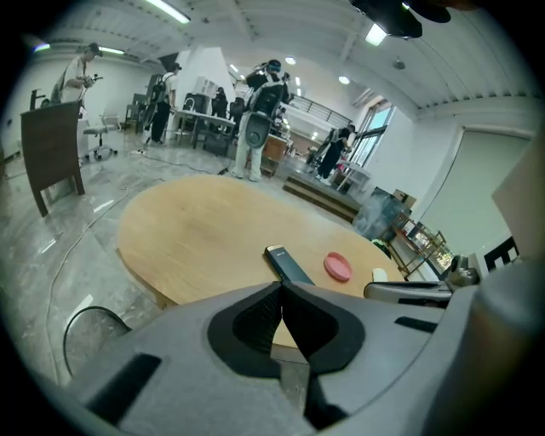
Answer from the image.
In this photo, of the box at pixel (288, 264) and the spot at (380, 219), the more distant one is the spot at (380, 219).
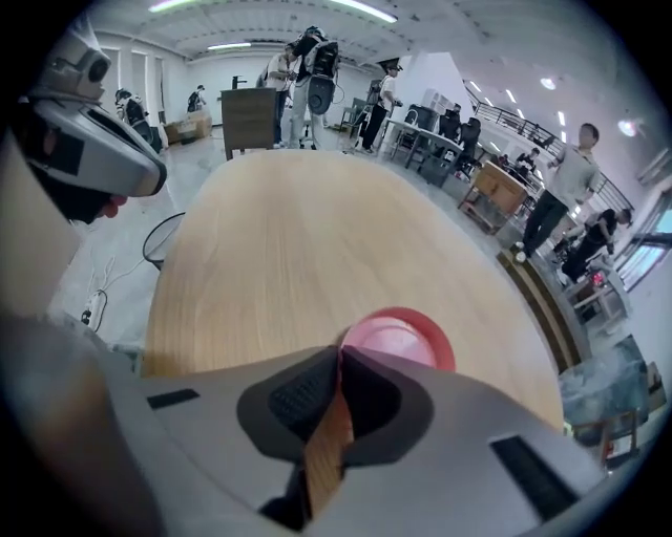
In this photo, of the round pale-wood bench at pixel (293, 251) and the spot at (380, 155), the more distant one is the spot at (380, 155).
